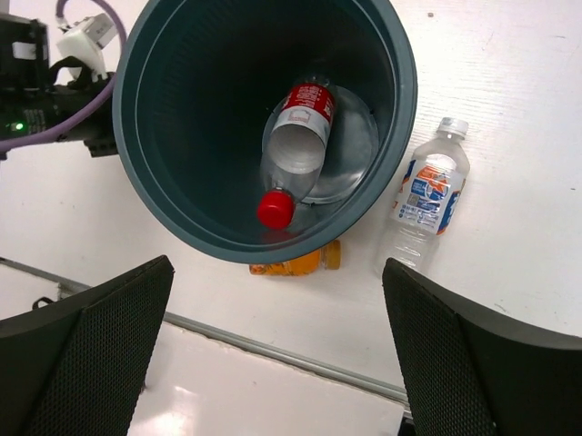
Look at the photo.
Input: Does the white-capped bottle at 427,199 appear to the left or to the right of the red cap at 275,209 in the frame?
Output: right
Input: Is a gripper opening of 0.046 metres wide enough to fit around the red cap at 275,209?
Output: Yep
